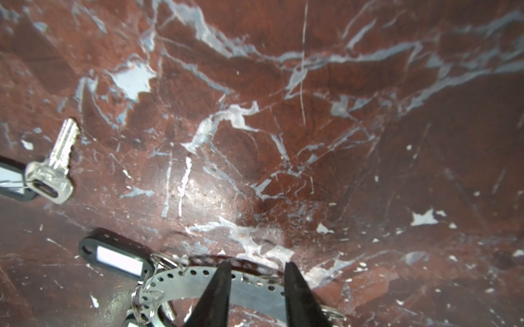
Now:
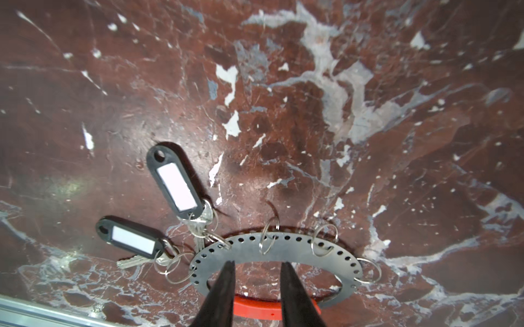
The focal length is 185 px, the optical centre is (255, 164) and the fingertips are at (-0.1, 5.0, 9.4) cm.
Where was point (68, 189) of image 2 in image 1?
out of view
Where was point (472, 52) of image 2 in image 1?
[374, 231]
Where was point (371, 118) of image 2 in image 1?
[305, 279]
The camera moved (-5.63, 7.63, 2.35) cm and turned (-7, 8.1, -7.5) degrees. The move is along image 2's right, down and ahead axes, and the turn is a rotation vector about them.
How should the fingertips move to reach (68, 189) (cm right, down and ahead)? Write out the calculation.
Same point in image 1: out of view, so can't triangulate
Estimated depth: about 12.0 cm
Right of the camera = (x - centre x) * depth / focal length = (68 - 255) * 12.0 / 185 = -12.1 cm
Down from the camera = (y - centre y) * depth / focal length = (189 - 164) * 12.0 / 185 = 1.6 cm
From the fingertips = (right, down, depth) - fingertips = (-12.1, 1.6, 12.0) - (-0.1, 5.0, 9.4) = (-12.0, -3.4, 2.6) cm
If I closed now, would that point be between the fingertips? no
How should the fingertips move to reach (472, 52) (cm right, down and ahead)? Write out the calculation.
Same point in image 1: (374, 231)
Lens distortion: small
Without the rotation = (374, 231) rotated by (7, -8.1, 7.5) degrees = (329, 214)
Parallax in y = 214 - 52 = 162 px
Pixels from centre = 214 - 164 = 50 px
Depth = (focal length * move down - pixels from centre * move ahead) / parallax = (185 * 7.63 - 50 * 2.35) / 162 = (1411.55 - 117.5) / 162 = 1294.05 / 162 = 8.0 cm
Right of the camera: about 9.4 cm
Down from the camera: about -4.6 cm
From the fingertips = (right, down, depth) - fingertips = (9.4, -4.6, 8.0) - (-0.1, 5.0, 9.4) = (9.5, -9.6, -1.4) cm
If I closed now, would that point be between the fingertips? no
